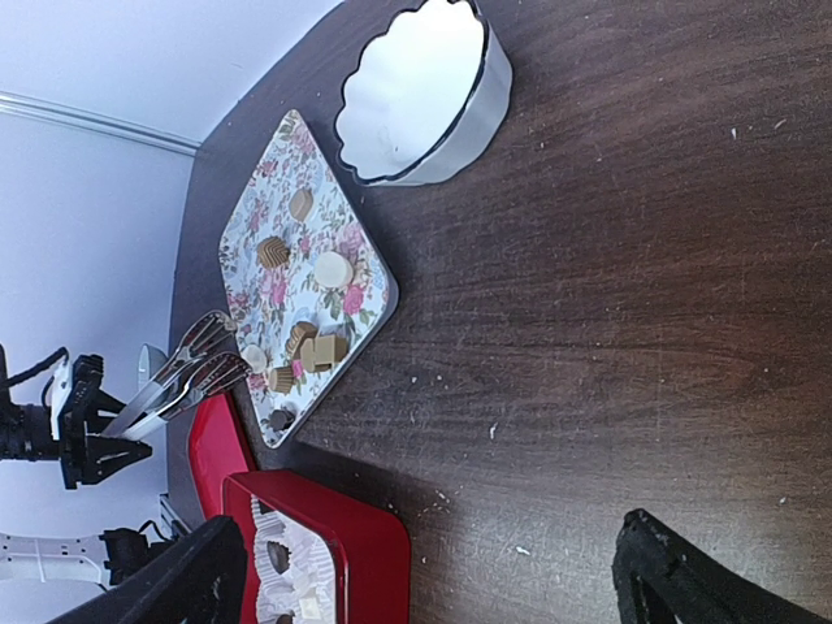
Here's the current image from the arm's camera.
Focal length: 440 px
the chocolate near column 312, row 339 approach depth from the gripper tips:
23 cm.
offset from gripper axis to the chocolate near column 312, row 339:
Left: 9 cm, then down: 7 cm.
